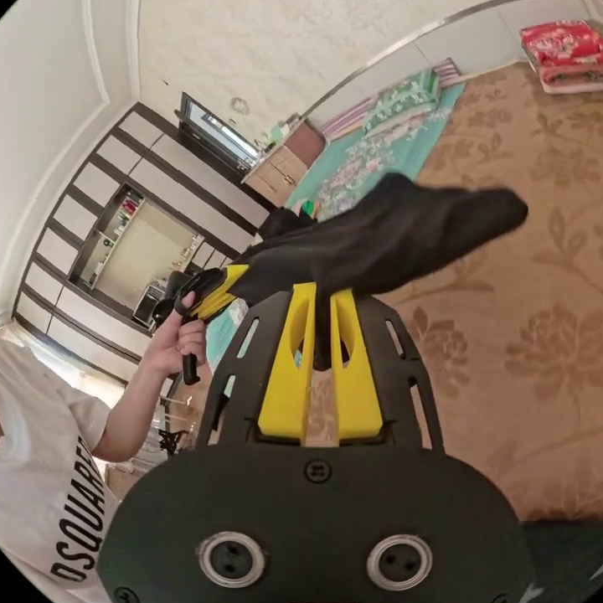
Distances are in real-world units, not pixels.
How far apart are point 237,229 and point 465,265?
3.34 m

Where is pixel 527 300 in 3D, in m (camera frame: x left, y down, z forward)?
(-0.367, 0.004, 0.274)

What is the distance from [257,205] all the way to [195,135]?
1406mm

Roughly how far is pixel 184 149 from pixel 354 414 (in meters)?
3.82

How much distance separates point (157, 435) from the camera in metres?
2.10

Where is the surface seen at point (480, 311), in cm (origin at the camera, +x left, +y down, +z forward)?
(-31.1, 2.2, 33.9)

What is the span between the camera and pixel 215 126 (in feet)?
7.46

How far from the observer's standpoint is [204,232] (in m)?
3.11

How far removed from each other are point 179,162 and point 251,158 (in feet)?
3.75

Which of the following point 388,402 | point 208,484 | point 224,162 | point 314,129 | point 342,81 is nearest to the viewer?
point 208,484

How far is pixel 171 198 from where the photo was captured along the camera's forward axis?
2.80 m

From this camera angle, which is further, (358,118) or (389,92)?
(358,118)

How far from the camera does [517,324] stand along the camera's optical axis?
27.4 cm

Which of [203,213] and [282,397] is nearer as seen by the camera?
[282,397]

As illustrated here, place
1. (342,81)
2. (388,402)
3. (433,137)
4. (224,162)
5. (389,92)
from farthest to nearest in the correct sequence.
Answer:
1. (224,162)
2. (342,81)
3. (389,92)
4. (433,137)
5. (388,402)

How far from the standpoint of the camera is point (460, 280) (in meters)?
0.40

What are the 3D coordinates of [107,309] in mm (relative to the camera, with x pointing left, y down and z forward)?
(2711, 147, 2664)

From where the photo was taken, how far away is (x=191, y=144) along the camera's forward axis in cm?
272.9

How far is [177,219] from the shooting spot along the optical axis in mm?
2918

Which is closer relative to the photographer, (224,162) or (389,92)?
(389,92)

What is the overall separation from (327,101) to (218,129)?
1.68m

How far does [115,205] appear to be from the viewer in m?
2.60

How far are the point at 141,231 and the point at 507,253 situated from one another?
387.7 centimetres
